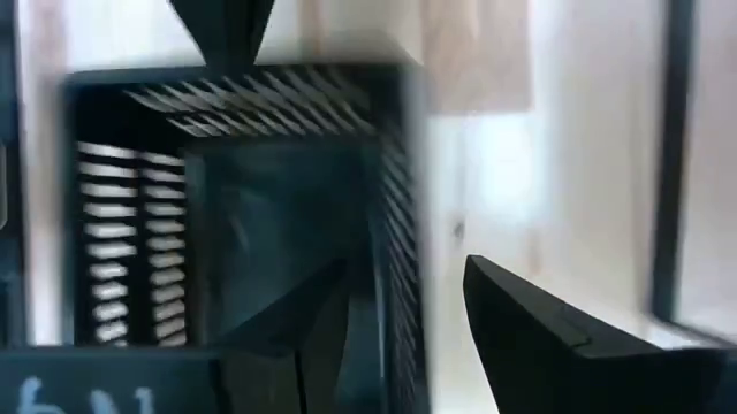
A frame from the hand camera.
1. Give me the depth of the spot at pixel (288, 377). Reply in plain English.
The camera sees the spot at pixel (288, 377) at a depth of 52 mm.
2. camera to the spot at pixel (316, 175) distance pls
Reply in plain English.
The picture puts the spot at pixel (316, 175) at a depth of 166 mm.
3. Camera-to-spot at pixel (227, 259) range? Reply in plain English.
The range from the camera to the spot at pixel (227, 259) is 169 mm.
4. depth of the spot at pixel (671, 51)
Reply in plain English.
The camera sees the spot at pixel (671, 51) at a depth of 161 mm.
